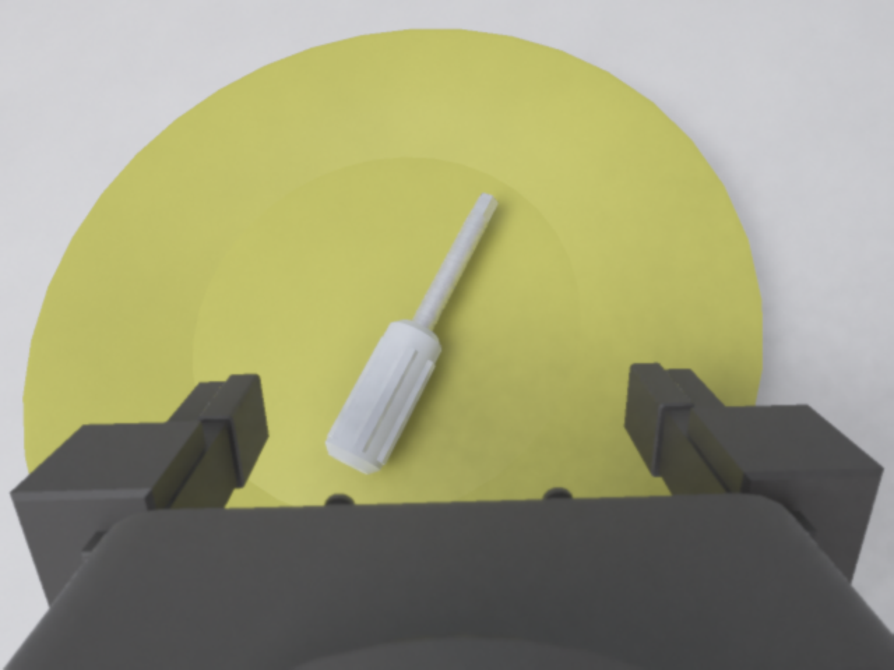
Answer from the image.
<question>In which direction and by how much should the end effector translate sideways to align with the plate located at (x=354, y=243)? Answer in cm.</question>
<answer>4 cm left</answer>
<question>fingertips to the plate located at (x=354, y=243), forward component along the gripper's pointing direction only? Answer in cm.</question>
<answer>11 cm</answer>
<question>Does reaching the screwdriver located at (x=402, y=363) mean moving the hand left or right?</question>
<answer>left</answer>
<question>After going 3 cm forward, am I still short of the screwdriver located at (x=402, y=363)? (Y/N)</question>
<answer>Y</answer>
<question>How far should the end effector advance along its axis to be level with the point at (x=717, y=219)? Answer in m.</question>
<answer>0.07 m</answer>
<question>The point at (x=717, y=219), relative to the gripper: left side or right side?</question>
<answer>right</answer>
